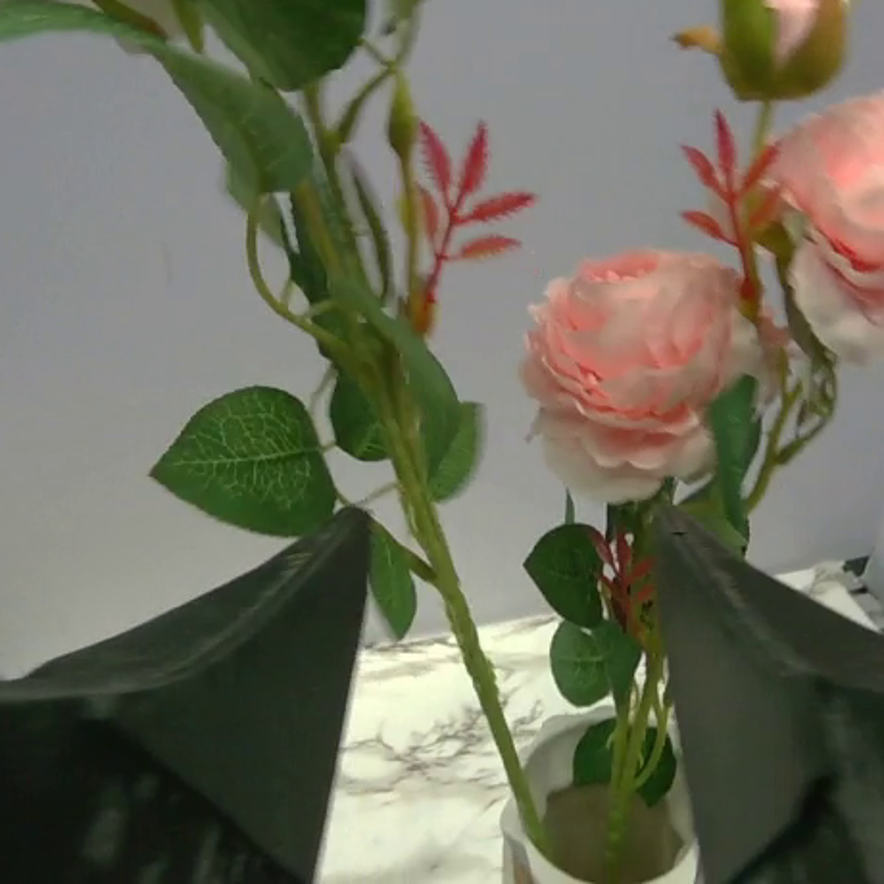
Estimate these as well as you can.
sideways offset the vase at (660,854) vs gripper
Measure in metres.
right 0.044

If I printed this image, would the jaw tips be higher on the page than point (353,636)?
yes

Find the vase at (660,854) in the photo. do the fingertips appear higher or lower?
higher

